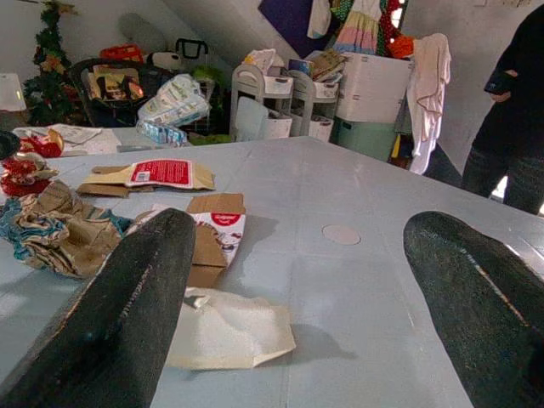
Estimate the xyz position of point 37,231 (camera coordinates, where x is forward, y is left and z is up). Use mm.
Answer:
(279, 189, -25)

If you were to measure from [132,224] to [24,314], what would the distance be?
12.7 centimetres

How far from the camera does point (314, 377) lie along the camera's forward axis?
9.37 inches

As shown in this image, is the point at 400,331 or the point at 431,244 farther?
the point at 400,331

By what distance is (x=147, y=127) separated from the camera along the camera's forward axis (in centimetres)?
144.0

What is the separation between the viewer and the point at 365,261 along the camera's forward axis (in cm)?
38.4

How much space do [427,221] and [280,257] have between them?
28.0 centimetres

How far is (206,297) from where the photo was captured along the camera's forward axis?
266 mm

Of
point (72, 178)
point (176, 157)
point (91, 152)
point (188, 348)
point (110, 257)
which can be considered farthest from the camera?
point (91, 152)

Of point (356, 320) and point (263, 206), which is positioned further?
point (263, 206)

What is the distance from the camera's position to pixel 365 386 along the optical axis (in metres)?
0.237

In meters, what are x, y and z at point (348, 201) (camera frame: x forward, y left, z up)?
(0.541, -0.118, -0.002)

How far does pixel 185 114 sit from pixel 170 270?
175.0cm

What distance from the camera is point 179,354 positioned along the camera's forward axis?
0.228 meters

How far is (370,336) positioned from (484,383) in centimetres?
22.7

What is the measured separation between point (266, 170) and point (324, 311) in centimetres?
35.8

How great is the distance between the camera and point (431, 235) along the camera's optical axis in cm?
8.9

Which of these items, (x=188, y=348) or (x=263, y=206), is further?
(x=263, y=206)

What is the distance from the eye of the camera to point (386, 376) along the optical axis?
24.6 cm

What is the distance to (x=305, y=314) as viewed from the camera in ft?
0.958

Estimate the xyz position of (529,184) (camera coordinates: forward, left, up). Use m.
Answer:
(1.191, -0.882, 0.056)

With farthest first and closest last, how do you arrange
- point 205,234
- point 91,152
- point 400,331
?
point 91,152, point 205,234, point 400,331

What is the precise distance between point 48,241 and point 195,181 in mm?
239
